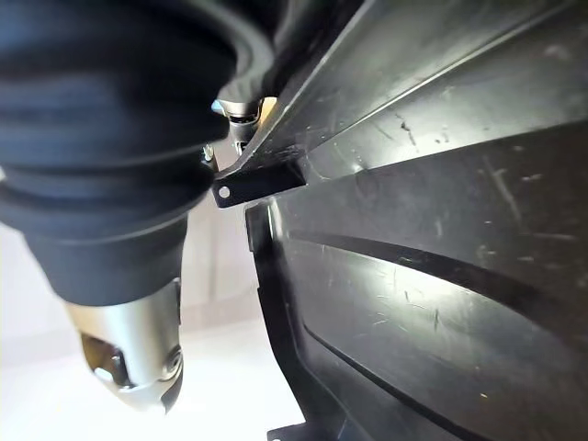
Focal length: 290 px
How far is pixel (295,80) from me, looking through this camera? 6.9 cm
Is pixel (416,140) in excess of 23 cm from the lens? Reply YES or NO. NO
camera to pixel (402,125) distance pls 11.0 cm
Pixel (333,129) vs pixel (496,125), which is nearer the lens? Pixel (496,125)
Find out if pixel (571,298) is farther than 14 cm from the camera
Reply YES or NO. NO
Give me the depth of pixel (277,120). 9.0 cm
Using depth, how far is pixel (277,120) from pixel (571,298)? 9.8 cm
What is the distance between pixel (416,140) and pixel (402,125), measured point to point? 0.8 cm
